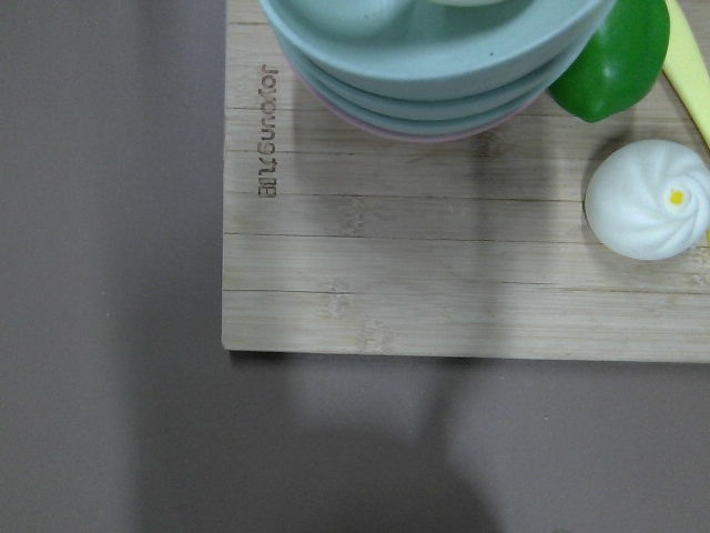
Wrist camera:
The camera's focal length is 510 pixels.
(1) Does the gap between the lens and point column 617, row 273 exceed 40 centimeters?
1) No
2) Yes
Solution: 1
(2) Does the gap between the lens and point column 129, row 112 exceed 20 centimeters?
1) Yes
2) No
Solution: 1
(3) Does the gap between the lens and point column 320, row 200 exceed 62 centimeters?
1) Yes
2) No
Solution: 2
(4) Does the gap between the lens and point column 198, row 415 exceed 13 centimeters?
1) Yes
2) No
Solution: 1
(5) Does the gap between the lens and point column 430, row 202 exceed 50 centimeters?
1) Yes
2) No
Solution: 2
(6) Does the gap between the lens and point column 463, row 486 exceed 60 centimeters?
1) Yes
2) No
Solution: 2
